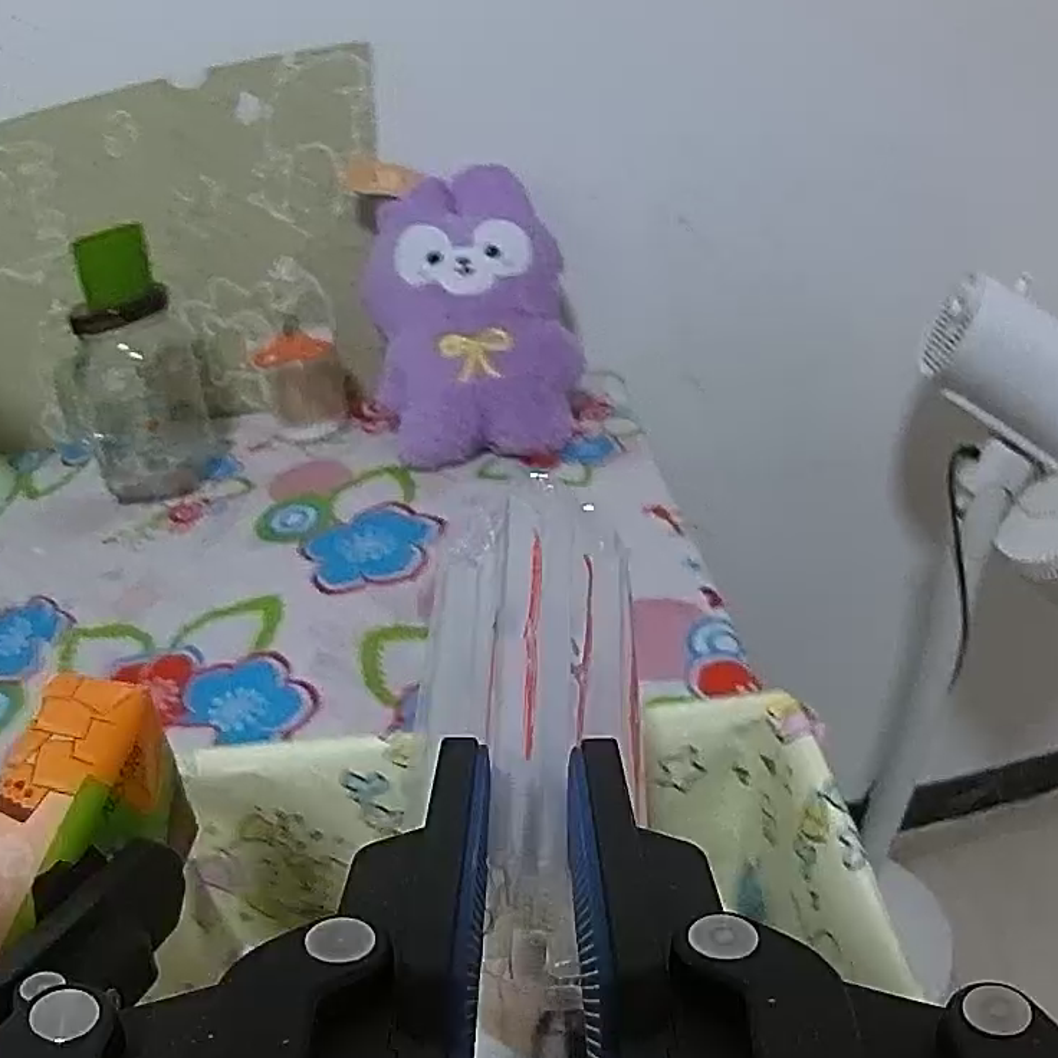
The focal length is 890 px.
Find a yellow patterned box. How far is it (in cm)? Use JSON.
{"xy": [86, 775], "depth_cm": 13.2}
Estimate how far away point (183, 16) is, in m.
0.545
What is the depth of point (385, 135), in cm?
61.4
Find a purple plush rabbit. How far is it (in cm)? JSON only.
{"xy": [462, 282], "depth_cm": 57.0}
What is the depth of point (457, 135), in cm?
62.0
